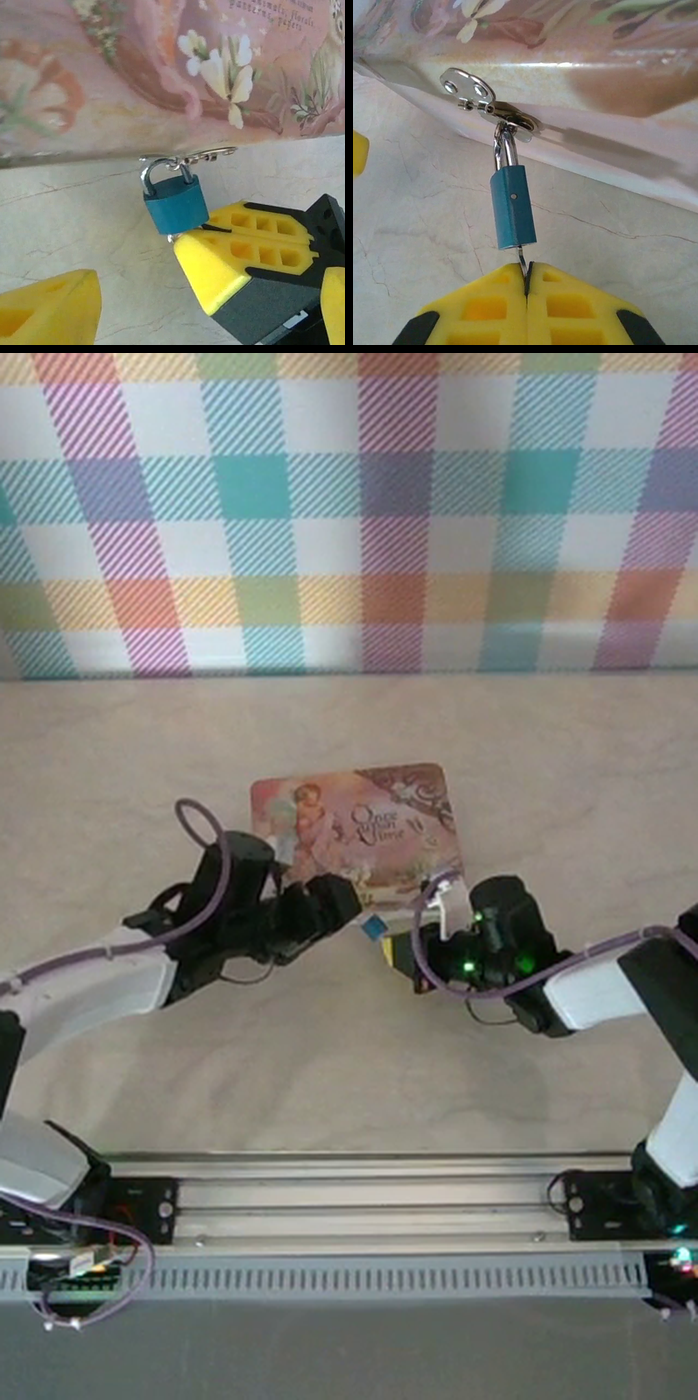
1. would 0.077 metres of forward travel leave the gripper short of the padlock near 176,201
No.
2. What direction, left or right, puts the gripper in line with the padlock near 176,201?
Left.
